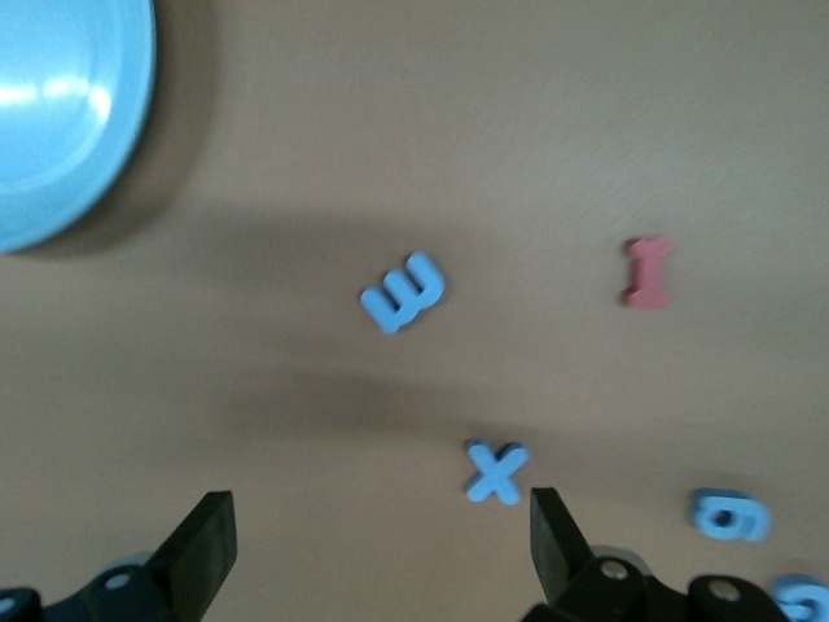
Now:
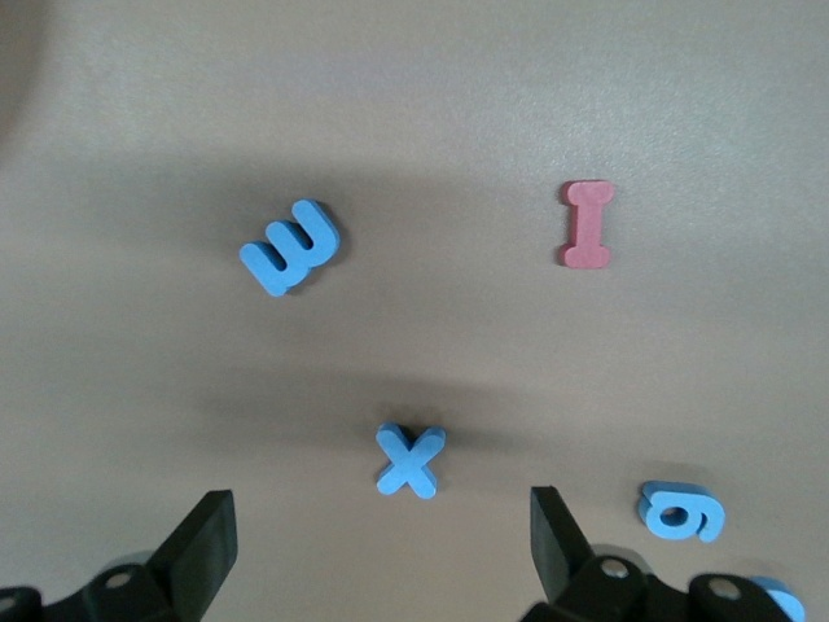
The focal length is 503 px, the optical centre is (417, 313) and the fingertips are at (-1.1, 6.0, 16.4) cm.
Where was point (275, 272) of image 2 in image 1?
[389, 313]
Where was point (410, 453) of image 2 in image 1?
[497, 465]
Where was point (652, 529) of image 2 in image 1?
[702, 530]
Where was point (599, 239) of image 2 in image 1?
[657, 284]
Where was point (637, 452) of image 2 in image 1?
[690, 463]
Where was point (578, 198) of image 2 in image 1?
[640, 252]
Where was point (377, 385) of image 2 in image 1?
[470, 407]
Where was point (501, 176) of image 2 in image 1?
[577, 234]
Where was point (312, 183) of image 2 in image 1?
[423, 239]
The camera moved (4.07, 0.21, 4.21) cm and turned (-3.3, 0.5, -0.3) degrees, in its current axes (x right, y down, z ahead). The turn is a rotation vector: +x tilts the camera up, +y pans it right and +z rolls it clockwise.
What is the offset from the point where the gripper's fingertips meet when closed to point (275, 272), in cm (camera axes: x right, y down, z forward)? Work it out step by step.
In image 1: (389, 313)
Lens distortion: small
With the camera's turn undone = (389, 313) rotated by (3.3, -0.5, 0.3) degrees = (385, 284)
Parallax in x = 385 − 275 = 110 px
Pixels from centre = 385 − 417 = -32 px
Depth = (focal length × move right − pixels from centre × move ahead) / parallax = (503 × 4.07 − (-32) × 4.21) / 110 = (2047.21 − (-134.72)) / 110 = 2181.93 / 110 = 19.8 cm
Right of the camera = (x − centre x) × depth / focal length = (275 − 417) × 19.8 / 503 = -5.6 cm
Down from the camera = (y − centre y) × depth / focal length = (272 − 313) × 19.8 / 503 = -1.6 cm
From the fingertips = (right, down, depth) − fingertips = (-5.6, -1.6, 19.8) − (-1.1, 6.0, 16.4) = (-4.5, -7.6, 3.4) cm
Between the fingers? no
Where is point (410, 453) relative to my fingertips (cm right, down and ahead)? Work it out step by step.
In image 1: (497, 465)
Lens distortion: small
With the camera's turn undone = (497, 465) rotated by (3.3, -0.5, 0.3) degrees = (491, 434)
Parallax in x = 491 − 410 = 81 px
Pixels from centre = 491 − 417 = 74 px
Depth = (focal length × move right − pixels from centre × move ahead) / parallax = (503 × 4.07 − 74 × 4.21) / 81 = (2047.21 − 311.54) / 81 = 1735.67 / 81 = 21.4 cm
Right of the camera = (x − centre x) × depth / focal length = (410 − 417) × 21.4 / 503 = -0.3 cm
Down from the camera = (y − centre y) × depth / focal length = (453 − 313) × 21.4 / 503 = 6.0 cm
From the fingertips = (right, down, depth) − fingertips = (-0.3, 6.0, 21.4) − (-1.1, 6.0, 16.4) = (0.8, 0.0, 5.0) cm
Between the fingers? no
